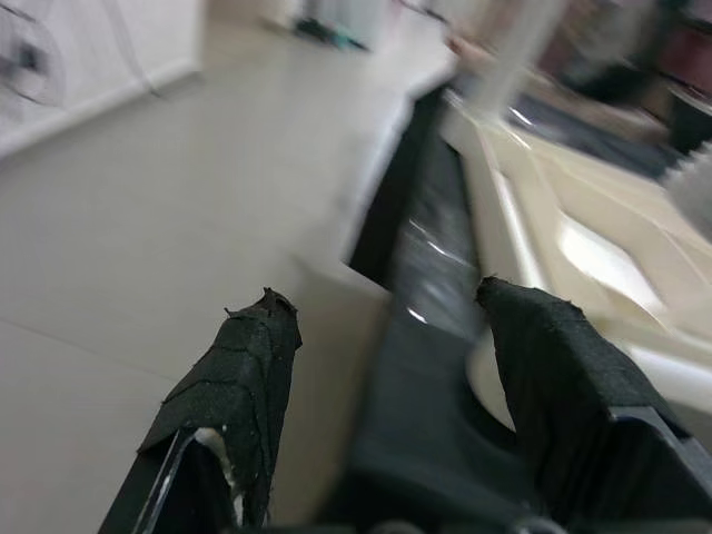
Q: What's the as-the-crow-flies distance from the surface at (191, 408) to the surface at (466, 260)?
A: ~27.7 cm
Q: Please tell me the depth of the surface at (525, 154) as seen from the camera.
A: ~43.9 cm
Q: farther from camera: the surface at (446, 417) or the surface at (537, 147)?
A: The surface at (537, 147)
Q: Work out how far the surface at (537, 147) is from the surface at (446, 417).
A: ~35.8 cm
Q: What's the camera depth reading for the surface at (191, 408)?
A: ~6.5 cm
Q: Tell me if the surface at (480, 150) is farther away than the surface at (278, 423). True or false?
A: True
